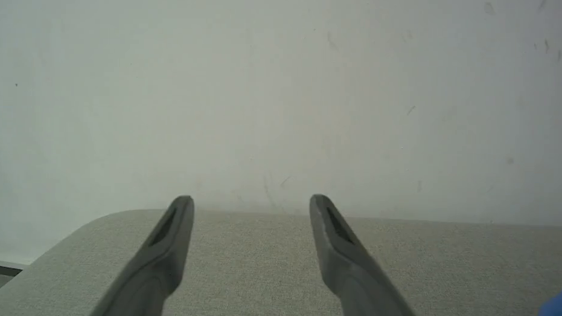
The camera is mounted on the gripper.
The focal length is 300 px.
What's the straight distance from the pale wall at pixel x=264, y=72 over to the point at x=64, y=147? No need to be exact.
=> roughly 460 mm
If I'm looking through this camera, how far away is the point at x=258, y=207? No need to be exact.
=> roughly 569 mm
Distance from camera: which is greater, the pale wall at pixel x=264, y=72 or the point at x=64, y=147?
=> the point at x=64, y=147
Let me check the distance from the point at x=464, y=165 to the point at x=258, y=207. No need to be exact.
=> roughly 351 mm
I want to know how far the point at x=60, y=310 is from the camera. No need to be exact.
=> roughly 276 mm
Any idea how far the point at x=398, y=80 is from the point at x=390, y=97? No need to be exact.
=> roughly 26 mm
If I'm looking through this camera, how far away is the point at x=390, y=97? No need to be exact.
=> roughly 439 mm
